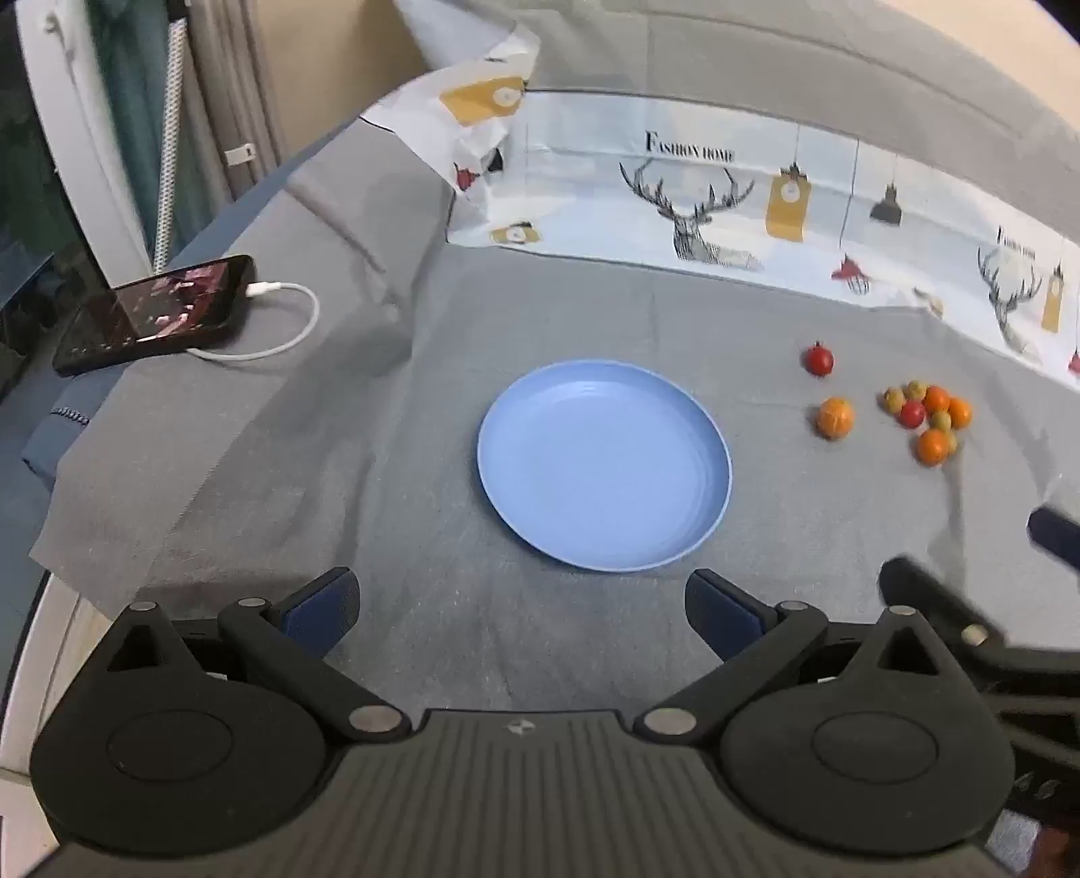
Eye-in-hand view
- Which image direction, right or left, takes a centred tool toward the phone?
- Left
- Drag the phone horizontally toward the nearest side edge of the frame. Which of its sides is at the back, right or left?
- Right
